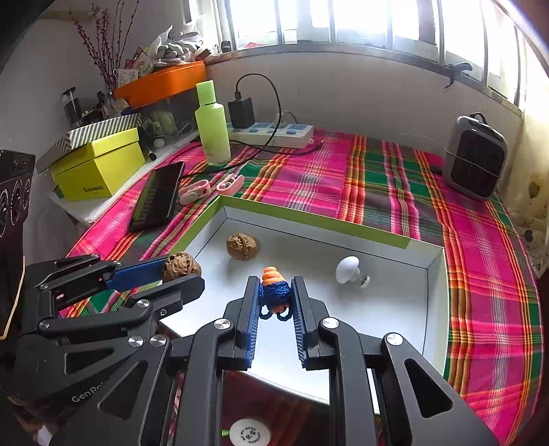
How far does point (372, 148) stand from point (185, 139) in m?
0.475

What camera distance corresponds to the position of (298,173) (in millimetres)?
311

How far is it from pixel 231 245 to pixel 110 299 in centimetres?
16.6

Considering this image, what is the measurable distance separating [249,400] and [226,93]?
2.263ft

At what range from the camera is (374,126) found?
0.449 meters

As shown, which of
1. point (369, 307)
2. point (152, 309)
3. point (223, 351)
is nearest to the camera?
point (223, 351)

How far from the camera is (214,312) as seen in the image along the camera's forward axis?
171mm

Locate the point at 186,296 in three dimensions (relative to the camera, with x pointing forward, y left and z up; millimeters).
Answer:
(121, 55, -41)

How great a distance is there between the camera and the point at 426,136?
0.394m

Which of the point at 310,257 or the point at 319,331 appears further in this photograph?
the point at 310,257

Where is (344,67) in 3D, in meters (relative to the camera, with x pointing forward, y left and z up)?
(0.375, -0.173, 0.394)

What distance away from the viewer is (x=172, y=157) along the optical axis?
1.418 ft

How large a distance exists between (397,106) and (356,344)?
0.545 metres

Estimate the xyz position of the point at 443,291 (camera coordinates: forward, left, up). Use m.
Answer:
(0.124, -0.138, -0.049)

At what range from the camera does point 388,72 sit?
0.336 metres

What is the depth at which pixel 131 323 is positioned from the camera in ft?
0.255

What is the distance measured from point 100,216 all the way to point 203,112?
274 mm

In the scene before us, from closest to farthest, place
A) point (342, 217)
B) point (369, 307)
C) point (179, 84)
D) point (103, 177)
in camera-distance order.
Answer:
point (369, 307) → point (342, 217) → point (103, 177) → point (179, 84)

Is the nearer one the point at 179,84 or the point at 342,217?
the point at 342,217

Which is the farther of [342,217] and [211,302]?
[342,217]

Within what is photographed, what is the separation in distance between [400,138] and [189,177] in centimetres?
50.5

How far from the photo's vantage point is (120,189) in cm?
36.5

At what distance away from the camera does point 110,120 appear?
309 millimetres
